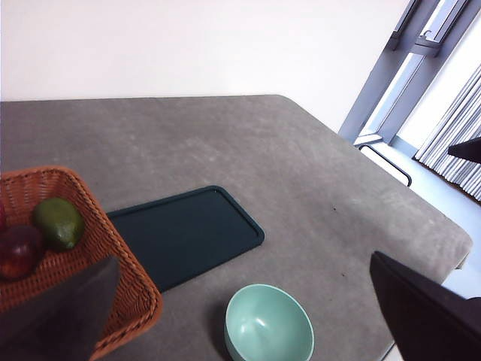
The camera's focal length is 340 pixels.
Prompt: If you stood in front of the camera, facing it, which way, right or left, would you turn your head to look straight at the red apple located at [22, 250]?
[A] right
[B] left
Response: A

Prompt: Which way should the gripper drift, left or right, to bump into the red apple?
[A] left
[B] right
Response: A

